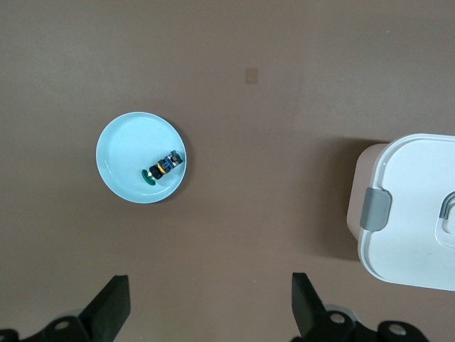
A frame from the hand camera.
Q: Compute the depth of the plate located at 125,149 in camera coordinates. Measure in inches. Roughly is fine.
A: 22 in.
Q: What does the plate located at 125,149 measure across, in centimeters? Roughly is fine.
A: 19 cm.
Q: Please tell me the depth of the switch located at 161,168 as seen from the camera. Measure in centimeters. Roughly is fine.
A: 53 cm.
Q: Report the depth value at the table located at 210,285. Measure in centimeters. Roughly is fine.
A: 61 cm.
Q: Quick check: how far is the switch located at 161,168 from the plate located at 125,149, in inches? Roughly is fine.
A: 4 in.
